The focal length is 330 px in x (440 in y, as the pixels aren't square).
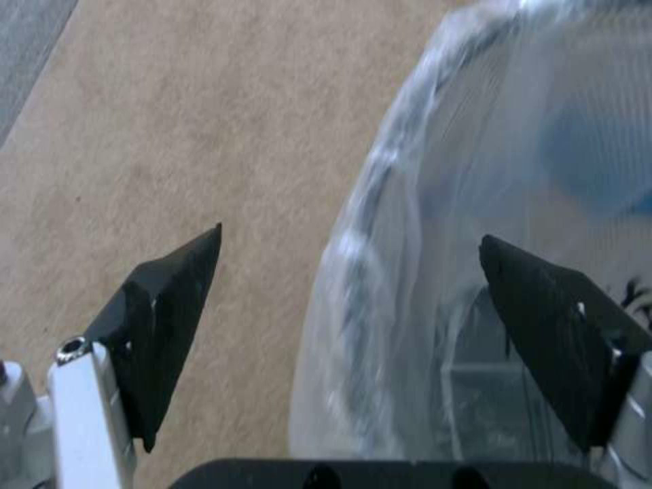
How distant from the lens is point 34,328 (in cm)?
43.3

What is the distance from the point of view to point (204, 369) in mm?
382

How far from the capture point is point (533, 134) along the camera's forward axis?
186 mm

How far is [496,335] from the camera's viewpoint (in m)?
0.336

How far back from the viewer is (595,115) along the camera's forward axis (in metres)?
0.172

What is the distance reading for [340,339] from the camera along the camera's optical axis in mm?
107

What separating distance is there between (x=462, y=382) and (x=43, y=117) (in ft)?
2.329

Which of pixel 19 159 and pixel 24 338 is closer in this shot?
pixel 24 338

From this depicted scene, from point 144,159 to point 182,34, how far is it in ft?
0.616

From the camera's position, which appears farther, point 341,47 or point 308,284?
point 341,47

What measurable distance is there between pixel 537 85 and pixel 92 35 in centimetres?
73.0

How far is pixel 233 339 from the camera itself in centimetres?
38.9

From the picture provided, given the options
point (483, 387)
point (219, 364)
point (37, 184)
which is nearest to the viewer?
point (483, 387)

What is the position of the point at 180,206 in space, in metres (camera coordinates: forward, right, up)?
(0.458, -0.202, 0.042)

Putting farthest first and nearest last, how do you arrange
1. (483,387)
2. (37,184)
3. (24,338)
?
(37,184), (24,338), (483,387)

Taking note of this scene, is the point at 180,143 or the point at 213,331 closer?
the point at 213,331

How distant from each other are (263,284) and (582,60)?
13.21 inches

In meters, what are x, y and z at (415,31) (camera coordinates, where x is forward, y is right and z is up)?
(0.475, 0.130, 0.233)

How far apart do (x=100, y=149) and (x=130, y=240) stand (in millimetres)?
151

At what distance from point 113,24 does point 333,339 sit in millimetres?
714

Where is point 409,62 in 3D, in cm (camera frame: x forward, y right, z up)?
(46.4, 11.7, 19.4)

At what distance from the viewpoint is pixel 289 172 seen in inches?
17.68

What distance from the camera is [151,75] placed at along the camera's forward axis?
1.785 feet
